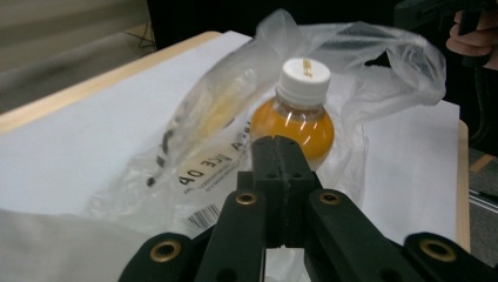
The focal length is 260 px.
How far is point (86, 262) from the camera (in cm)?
22.1
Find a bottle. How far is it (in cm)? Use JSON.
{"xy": [293, 116], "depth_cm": 16.3}
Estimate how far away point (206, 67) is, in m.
0.478
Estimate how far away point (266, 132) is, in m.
0.169
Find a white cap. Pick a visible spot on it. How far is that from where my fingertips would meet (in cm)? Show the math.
Where the fingertips would meet: at (270, 158), depth ≈ 11.4 cm
White cap: at (304, 74), depth ≈ 14.9 cm
Ahead = object depth - fingertip depth = 14.9 - 11.4 = 3.5 cm
Right of the fingertips ≈ 2.3 cm
Down from the fingertips ≈ -4.6 cm
Total distance = sqrt(ahead^2 + right^2 + down^2) = sqrt(3.5^2 + 2.3^2 + (-4.6)^2) = 6.2 cm
